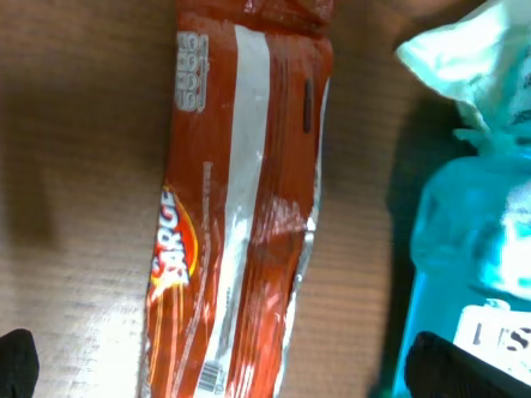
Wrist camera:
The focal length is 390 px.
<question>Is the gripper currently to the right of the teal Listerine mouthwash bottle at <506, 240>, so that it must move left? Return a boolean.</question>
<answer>False</answer>
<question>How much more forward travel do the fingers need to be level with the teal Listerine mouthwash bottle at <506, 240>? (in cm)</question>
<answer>Roughly 2.1 cm.</answer>
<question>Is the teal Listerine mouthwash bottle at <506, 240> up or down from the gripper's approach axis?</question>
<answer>Up.</answer>
